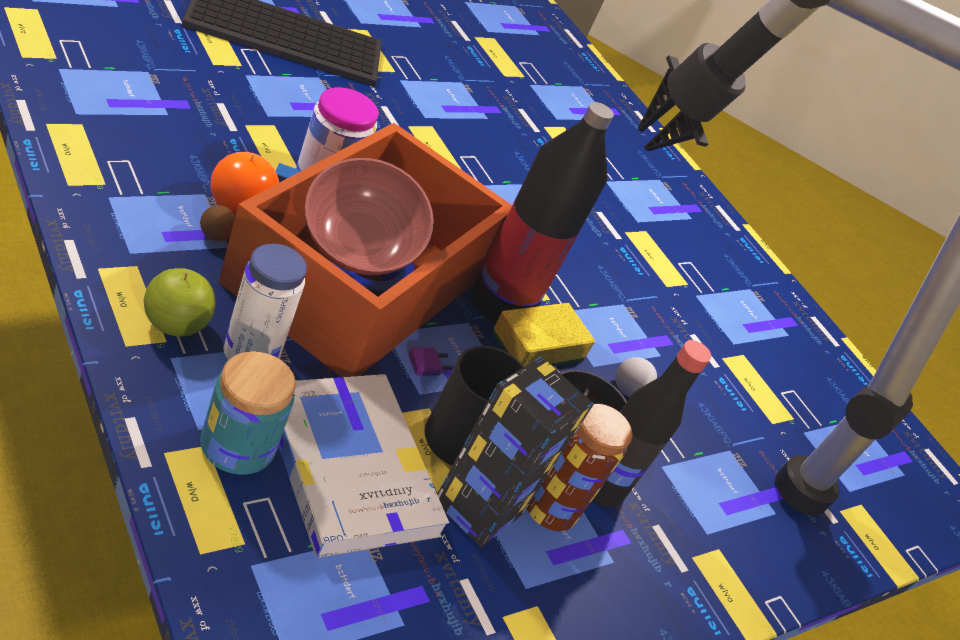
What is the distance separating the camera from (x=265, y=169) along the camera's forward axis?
127.4 cm

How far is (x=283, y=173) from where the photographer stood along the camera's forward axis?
1.363m

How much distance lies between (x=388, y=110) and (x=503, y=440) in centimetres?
76.4

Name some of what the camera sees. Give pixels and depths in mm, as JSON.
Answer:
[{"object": "jar", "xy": [248, 412], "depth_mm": 972}, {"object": "bowl", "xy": [368, 216], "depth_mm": 1224}]

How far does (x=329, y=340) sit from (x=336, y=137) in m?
0.303

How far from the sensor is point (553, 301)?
1.413m

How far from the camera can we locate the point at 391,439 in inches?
43.46

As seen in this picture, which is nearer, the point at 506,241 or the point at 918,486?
the point at 506,241

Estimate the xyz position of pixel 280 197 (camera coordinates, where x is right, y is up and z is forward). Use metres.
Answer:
(-0.226, 0.139, 1.184)

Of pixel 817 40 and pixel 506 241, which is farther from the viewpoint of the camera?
pixel 817 40

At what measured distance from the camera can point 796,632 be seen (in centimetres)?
117.1

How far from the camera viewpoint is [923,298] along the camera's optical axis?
1113 millimetres

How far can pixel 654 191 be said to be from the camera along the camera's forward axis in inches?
67.59

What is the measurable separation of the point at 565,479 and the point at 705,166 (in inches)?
97.58

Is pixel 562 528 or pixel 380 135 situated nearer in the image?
pixel 562 528

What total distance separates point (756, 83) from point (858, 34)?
367 mm

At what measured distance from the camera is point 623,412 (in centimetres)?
112.0

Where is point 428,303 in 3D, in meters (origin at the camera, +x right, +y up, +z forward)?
(-0.062, 0.020, 1.248)
